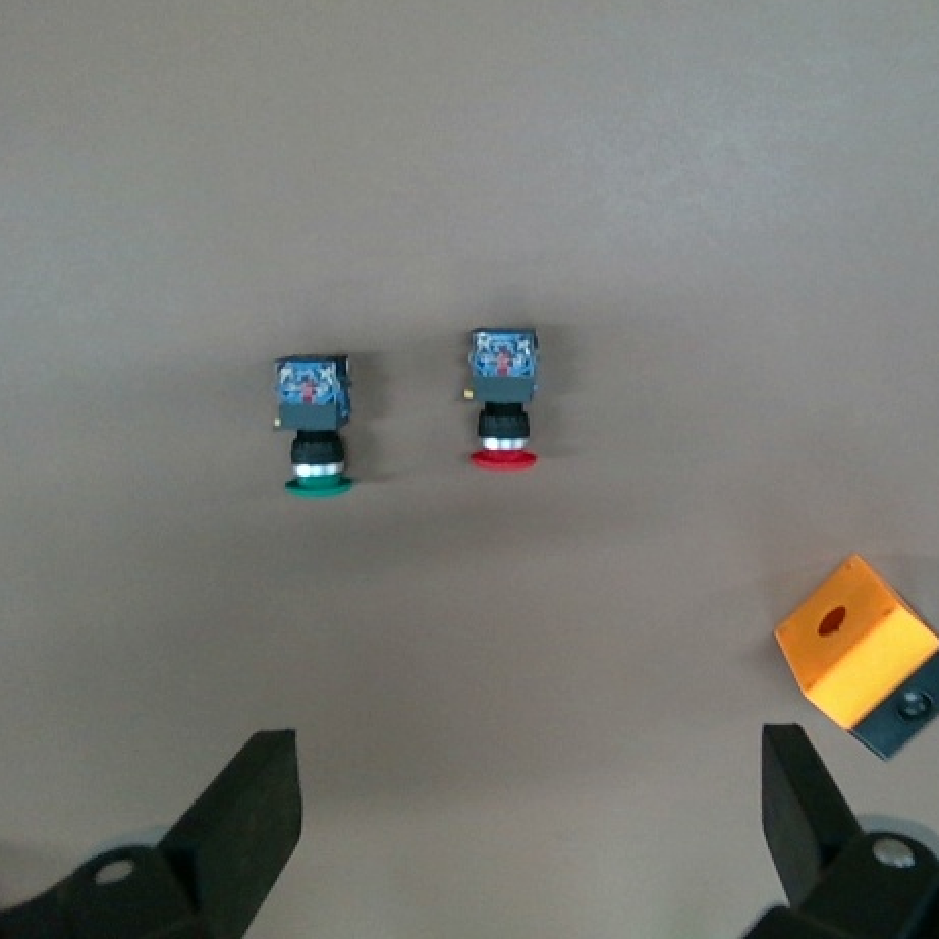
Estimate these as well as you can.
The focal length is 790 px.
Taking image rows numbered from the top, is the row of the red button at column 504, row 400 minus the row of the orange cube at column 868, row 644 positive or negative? negative
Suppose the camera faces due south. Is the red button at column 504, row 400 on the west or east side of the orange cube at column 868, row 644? east
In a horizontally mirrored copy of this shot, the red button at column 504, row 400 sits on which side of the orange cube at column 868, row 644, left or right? right
